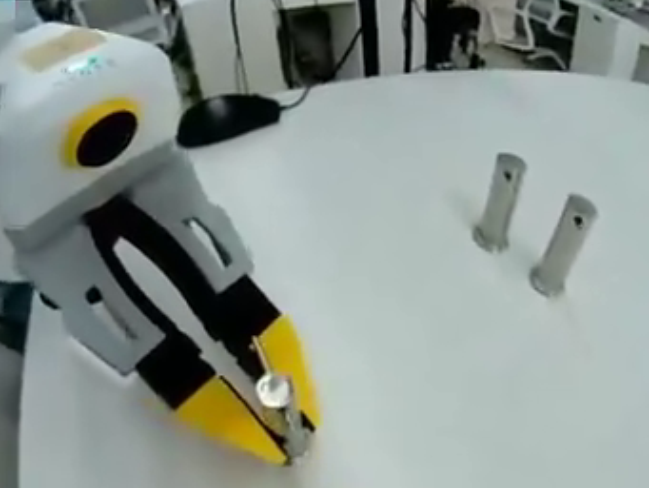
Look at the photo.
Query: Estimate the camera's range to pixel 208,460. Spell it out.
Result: sixteen centimetres
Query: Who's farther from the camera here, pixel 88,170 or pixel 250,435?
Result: pixel 250,435
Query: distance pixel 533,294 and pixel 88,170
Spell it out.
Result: twenty-four centimetres
